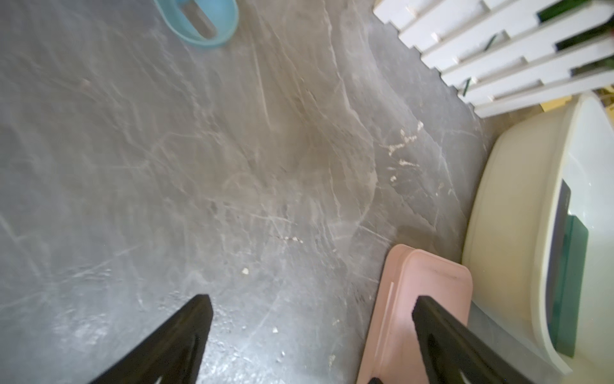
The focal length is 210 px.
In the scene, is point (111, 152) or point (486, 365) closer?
point (486, 365)

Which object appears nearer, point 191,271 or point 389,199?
point 191,271

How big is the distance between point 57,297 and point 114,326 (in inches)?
1.23

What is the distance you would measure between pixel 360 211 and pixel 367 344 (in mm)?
111

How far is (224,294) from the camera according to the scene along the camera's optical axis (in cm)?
14.9

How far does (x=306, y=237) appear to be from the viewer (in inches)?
6.91

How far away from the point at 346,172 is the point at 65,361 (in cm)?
20.7

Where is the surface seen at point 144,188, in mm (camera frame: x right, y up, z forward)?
(-100, -1, 130)

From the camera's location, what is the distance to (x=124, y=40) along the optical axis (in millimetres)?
127

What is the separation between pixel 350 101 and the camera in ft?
0.643

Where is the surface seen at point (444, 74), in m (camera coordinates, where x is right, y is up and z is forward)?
(0.155, 0.119, 0.244)

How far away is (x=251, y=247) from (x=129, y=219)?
0.075 meters

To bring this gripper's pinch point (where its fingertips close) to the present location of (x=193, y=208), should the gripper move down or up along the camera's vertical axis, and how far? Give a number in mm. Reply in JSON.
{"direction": "up", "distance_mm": 37}

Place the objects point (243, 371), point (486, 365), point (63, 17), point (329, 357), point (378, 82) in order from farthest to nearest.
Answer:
1. point (378, 82)
2. point (329, 357)
3. point (243, 371)
4. point (63, 17)
5. point (486, 365)

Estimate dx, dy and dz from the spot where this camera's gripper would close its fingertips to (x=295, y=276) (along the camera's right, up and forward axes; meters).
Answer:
(-0.011, -0.016, 0.075)

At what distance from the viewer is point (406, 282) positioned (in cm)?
18.3

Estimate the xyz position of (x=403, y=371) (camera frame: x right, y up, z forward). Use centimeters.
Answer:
(8.0, -14.6, 18.0)

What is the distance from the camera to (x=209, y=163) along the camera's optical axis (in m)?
0.146

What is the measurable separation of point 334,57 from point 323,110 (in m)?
0.048

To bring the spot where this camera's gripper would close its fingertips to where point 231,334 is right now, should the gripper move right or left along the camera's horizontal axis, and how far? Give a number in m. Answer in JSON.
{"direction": "left", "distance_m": 0.054}

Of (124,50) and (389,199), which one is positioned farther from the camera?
(389,199)

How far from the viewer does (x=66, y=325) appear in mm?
115

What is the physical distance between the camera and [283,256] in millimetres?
167

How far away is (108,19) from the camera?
0.408ft

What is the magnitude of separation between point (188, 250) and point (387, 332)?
0.165 metres

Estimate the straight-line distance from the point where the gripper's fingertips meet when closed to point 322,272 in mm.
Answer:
89

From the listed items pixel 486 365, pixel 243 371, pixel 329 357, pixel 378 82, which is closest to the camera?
pixel 486 365
